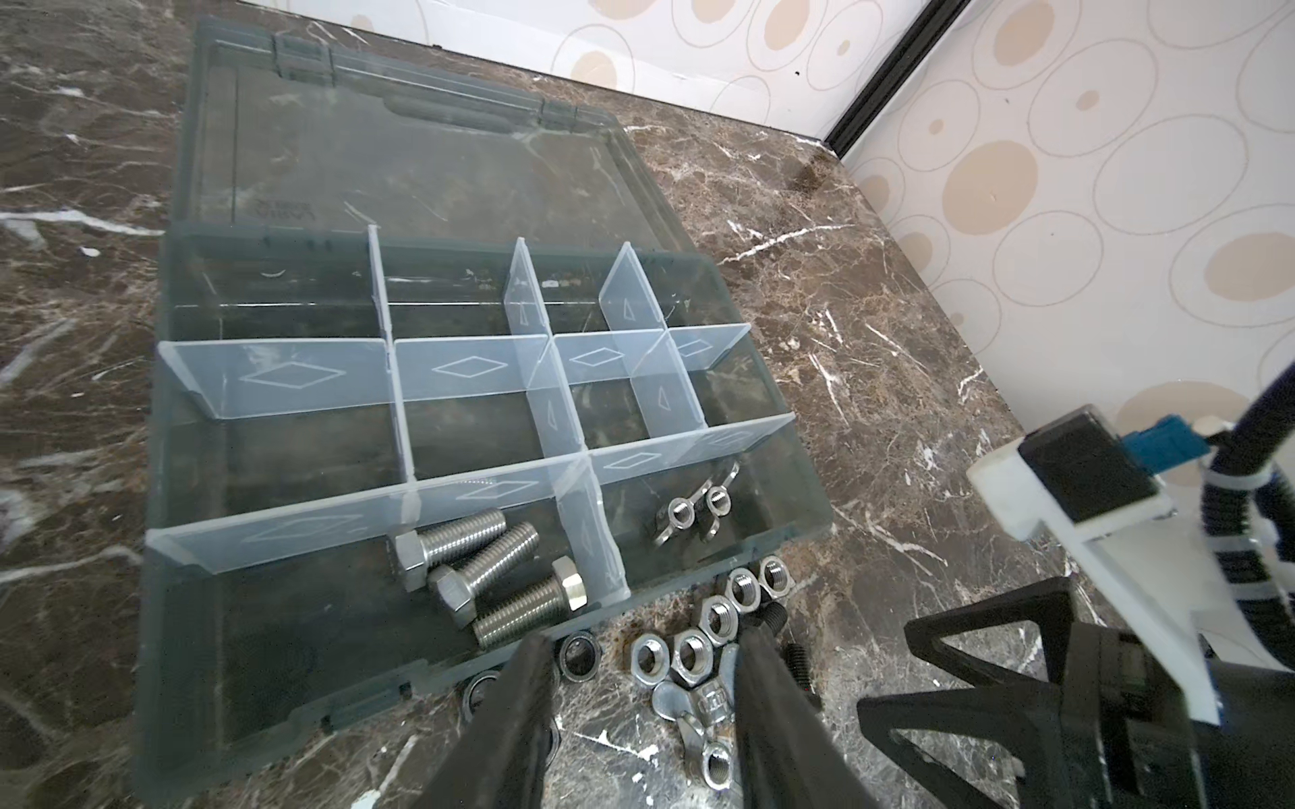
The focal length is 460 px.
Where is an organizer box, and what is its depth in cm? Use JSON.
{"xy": [294, 631], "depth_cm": 18.4}
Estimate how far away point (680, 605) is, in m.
0.258
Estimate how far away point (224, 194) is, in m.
0.255
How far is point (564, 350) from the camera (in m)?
0.249
